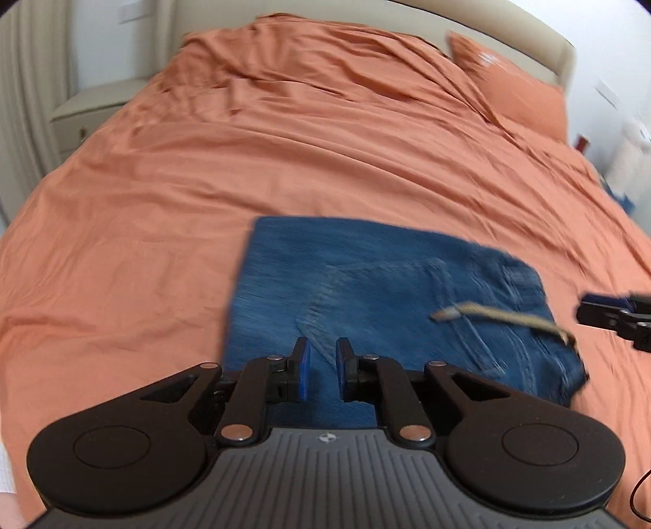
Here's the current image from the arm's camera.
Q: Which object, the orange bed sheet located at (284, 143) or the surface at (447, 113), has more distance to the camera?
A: The surface at (447, 113) is further away.
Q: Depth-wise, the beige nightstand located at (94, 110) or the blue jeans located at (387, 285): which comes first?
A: The blue jeans is nearer.
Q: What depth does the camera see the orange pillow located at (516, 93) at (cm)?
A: 86.6 cm or so.
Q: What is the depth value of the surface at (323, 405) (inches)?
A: I'd say 6.7 in.
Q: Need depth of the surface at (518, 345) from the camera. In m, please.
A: Roughly 0.214 m.
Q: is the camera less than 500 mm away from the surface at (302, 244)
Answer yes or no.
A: Yes.
